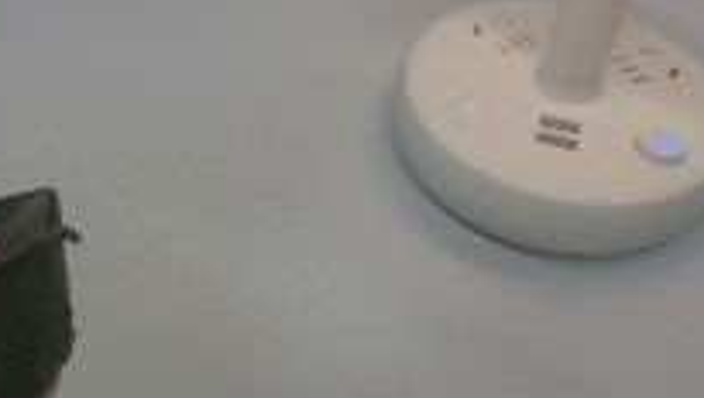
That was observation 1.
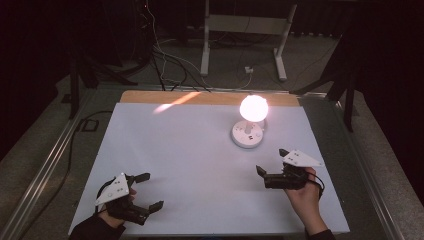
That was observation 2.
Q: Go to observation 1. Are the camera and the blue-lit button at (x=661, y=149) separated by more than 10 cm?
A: yes
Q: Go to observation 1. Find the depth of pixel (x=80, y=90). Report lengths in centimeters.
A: 29.2 cm
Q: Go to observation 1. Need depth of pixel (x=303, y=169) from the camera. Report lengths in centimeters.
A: 26.9 cm
